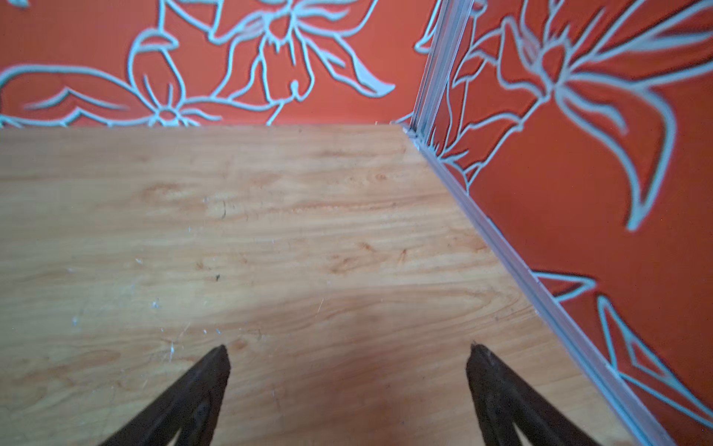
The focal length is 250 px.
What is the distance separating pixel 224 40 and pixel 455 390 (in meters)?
0.484

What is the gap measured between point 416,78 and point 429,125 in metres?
0.088

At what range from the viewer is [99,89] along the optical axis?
37.1 cm

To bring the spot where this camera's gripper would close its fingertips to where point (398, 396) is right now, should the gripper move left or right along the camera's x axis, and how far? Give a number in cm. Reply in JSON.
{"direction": "right", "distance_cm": 3.6}

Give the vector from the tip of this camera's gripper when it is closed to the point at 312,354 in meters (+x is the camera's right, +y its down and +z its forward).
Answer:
(-0.026, 0.047, 0.093)

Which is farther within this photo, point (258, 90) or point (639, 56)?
point (258, 90)

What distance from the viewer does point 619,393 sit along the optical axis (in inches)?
9.20

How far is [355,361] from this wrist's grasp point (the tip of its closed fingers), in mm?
106

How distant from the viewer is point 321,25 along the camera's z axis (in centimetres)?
38.5

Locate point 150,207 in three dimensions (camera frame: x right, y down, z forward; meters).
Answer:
(-0.215, -0.008, 0.271)

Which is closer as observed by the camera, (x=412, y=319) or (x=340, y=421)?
(x=340, y=421)

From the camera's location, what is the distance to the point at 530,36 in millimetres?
302

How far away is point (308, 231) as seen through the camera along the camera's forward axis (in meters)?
0.271

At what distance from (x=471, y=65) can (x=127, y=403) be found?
0.530m

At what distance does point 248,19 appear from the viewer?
36.1 cm

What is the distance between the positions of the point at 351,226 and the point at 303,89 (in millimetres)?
279

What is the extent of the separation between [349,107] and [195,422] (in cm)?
47.2

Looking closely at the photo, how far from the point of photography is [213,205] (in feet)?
0.925

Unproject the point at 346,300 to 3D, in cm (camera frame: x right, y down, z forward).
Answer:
(-0.2, 7.0, 22.0)

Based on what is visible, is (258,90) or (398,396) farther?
(258,90)

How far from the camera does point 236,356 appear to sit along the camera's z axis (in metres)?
0.182

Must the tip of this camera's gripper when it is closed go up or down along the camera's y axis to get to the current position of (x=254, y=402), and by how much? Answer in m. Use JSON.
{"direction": "down", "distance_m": 0.064}

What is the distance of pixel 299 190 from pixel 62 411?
244mm

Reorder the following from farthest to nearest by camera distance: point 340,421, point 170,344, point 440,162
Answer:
point 440,162 > point 170,344 > point 340,421

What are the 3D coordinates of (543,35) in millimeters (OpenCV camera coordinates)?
(226, -195, 287)

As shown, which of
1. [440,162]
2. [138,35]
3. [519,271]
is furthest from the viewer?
[440,162]

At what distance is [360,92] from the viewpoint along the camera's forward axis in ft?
1.515
